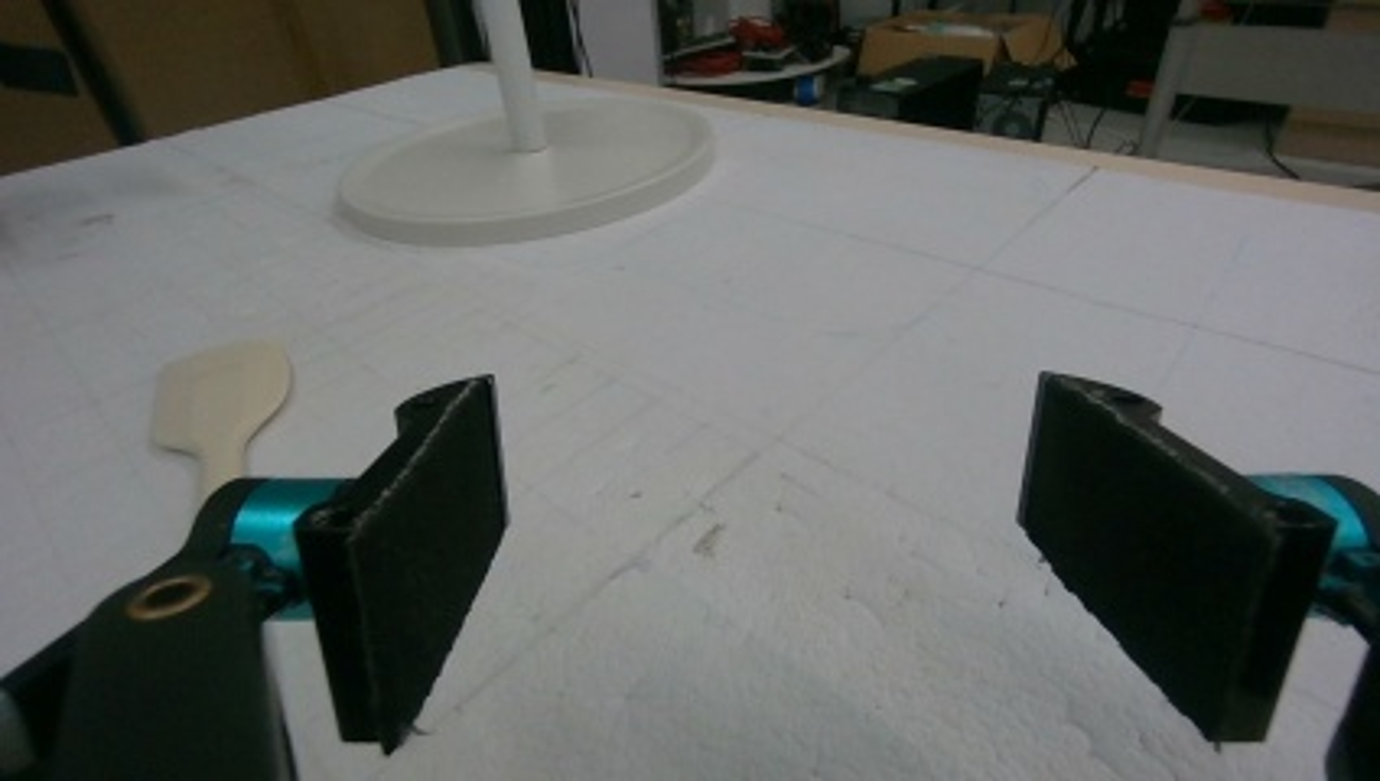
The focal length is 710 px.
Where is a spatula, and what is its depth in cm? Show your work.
Position in the image: (222, 385)
Edge pixels: (172, 447), (285, 353)
Apparent span = sqrt((285 - 172)**2 + (447 - 353)**2) = 147 px
Real span ~ 4.9 cm
Distance = focal length * real span / apparent span = 710 * 4.9 / 147 = 23.7 cm
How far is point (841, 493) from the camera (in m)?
0.177
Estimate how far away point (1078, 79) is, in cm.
212.6
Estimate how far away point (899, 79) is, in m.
1.642
